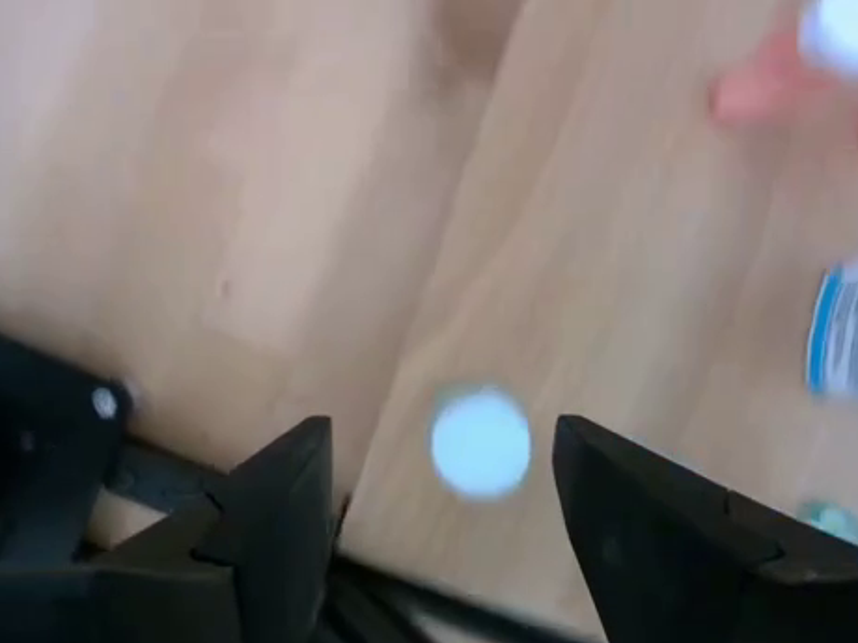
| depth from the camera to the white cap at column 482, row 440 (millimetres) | 216 |
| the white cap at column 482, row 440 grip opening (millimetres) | 37 |
